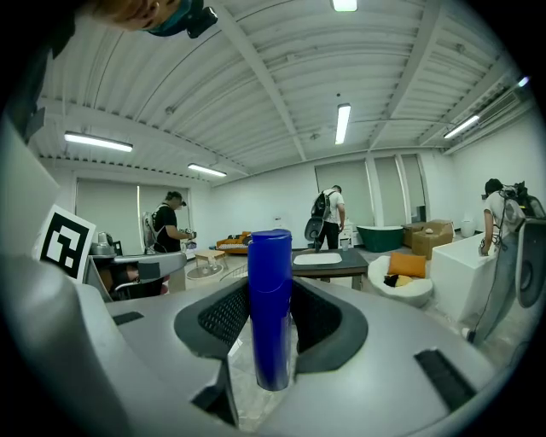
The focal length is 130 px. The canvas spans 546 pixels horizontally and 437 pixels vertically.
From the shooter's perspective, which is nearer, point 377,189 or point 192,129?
point 192,129

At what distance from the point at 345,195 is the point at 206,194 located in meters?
4.957

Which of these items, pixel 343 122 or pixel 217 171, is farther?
pixel 217 171

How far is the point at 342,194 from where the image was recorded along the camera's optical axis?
3.444 metres

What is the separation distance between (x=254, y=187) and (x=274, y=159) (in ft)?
3.924

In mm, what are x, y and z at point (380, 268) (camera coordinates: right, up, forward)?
(1438, -707, 1387)

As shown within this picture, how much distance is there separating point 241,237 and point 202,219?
5.671ft

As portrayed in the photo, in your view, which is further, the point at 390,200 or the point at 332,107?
the point at 390,200

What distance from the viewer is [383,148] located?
2.680m

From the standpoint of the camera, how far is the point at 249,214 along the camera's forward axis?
445.9 centimetres

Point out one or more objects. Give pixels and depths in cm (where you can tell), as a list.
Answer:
- cabinet [349,235]: 291.2 cm
- upright blue bottle [272,308]

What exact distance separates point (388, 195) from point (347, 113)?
2.811 m

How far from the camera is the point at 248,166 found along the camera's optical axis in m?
4.010

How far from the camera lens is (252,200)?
14.482 feet

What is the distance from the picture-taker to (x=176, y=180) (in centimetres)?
361.9

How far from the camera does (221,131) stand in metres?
2.060

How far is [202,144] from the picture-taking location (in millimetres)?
2309

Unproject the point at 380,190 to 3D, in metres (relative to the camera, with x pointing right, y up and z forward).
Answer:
(2.993, 0.720, 3.003)
